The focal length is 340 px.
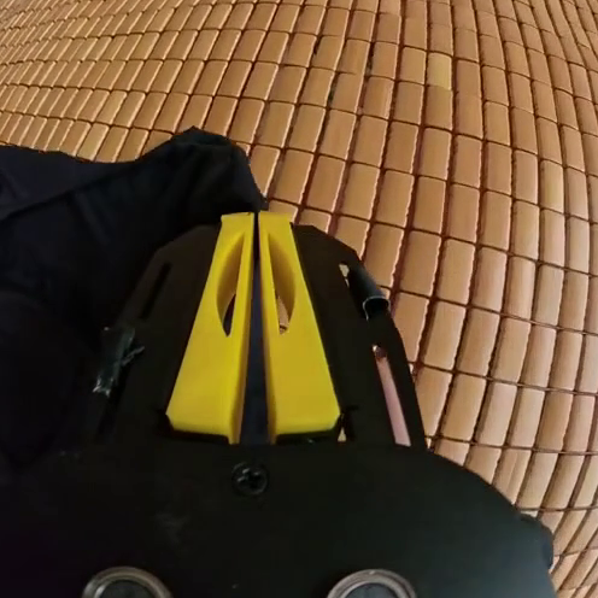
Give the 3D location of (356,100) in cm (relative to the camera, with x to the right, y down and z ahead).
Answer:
(4.6, -14.1, 21.7)

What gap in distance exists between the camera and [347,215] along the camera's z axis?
0.689ft

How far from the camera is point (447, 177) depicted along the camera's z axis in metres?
0.206

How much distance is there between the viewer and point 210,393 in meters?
0.067

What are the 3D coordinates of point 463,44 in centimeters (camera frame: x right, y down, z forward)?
(15.0, -20.1, 21.4)

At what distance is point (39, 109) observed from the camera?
0.818 ft

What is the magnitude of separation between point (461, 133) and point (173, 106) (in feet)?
0.749

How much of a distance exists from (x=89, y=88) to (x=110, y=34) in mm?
82

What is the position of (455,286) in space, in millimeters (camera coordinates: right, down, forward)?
(95, -4, 199)

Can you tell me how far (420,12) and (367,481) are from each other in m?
0.339

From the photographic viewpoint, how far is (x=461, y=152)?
206mm

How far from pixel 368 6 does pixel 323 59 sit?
82 millimetres

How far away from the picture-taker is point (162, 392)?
2.58 inches

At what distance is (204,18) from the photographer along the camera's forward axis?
0.241 metres

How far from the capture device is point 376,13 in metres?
0.225

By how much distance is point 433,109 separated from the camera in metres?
0.211

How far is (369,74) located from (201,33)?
0.166 metres

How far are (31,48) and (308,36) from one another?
0.376 m
